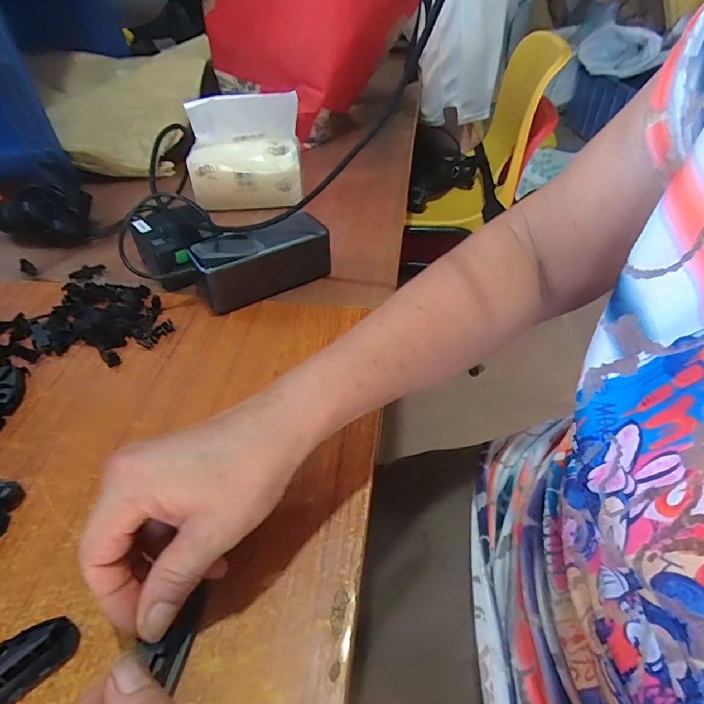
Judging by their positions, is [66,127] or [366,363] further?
[66,127]

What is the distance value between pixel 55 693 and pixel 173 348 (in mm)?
244

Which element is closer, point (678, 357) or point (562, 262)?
point (678, 357)

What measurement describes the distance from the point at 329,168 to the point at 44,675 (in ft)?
2.235

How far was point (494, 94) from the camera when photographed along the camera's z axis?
1.115 meters

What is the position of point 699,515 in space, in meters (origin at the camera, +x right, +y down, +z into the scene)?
(0.127, 0.060, 0.164)

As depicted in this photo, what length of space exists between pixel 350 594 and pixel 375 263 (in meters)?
0.330

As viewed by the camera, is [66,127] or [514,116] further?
[514,116]

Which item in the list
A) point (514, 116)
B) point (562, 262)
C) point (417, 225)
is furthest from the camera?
point (514, 116)

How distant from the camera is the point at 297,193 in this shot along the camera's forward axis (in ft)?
1.828

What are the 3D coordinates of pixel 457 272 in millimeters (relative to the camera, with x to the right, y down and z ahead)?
(70, -53, 299)

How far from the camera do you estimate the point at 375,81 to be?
840mm

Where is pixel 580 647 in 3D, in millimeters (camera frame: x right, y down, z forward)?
(126, 163, 247)

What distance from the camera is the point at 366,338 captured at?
26.4 centimetres

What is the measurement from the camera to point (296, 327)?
41.2cm

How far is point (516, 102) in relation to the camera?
101.8 centimetres

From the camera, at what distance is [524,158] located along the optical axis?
82.6 centimetres

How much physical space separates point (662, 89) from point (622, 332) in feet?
0.386

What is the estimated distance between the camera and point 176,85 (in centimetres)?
72.7

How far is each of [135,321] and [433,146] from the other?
3.085 feet

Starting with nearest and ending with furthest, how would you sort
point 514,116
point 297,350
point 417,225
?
point 297,350, point 417,225, point 514,116

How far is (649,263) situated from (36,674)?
0.357 meters

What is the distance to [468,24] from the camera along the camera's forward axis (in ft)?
3.437
